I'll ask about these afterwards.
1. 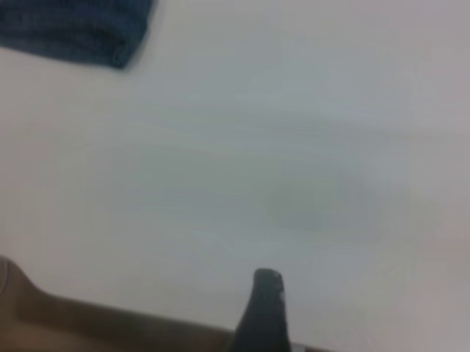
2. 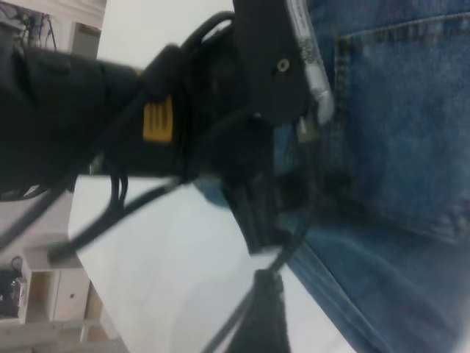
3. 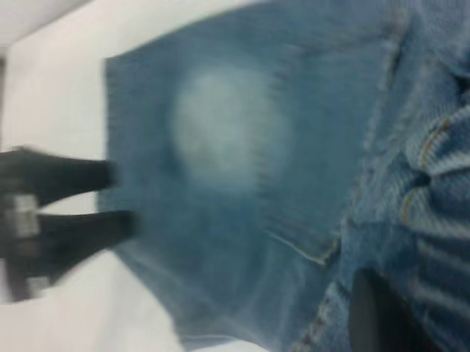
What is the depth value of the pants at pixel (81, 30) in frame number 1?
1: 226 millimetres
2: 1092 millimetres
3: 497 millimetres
3: 497 millimetres
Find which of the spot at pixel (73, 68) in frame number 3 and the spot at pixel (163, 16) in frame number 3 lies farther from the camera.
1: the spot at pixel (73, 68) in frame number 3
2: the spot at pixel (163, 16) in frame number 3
1: the spot at pixel (73, 68) in frame number 3
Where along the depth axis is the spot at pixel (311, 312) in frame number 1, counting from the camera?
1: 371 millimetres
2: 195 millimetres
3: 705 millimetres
1: 371 millimetres
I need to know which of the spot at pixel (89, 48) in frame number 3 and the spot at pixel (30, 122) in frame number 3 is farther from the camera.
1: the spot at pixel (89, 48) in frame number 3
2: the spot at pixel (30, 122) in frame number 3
2: the spot at pixel (30, 122) in frame number 3
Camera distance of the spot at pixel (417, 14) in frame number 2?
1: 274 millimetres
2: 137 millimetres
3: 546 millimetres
1: 274 millimetres
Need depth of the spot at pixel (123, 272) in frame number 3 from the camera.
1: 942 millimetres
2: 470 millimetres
2: 470 millimetres
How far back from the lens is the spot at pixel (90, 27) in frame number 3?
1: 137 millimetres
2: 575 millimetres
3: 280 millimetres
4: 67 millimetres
2: 575 millimetres
